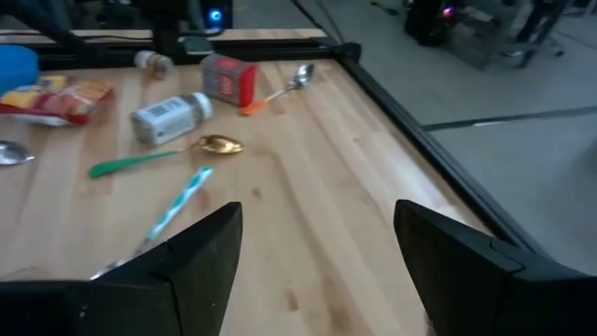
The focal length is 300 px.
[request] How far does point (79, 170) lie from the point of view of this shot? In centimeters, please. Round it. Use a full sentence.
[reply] The distance from the camera to point (79, 170) is 39 cm.
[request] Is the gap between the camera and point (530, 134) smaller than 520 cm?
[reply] Yes
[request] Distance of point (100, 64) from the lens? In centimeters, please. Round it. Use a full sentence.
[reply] The camera is separated from point (100, 64) by 57 cm.
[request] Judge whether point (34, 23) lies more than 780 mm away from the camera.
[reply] No
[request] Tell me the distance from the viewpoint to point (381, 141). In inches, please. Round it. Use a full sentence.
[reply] Along the camera's viewing axis, point (381, 141) is 20 in out.
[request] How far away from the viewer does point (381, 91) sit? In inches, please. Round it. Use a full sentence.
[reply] Looking through the camera, point (381, 91) is about 24 in away.
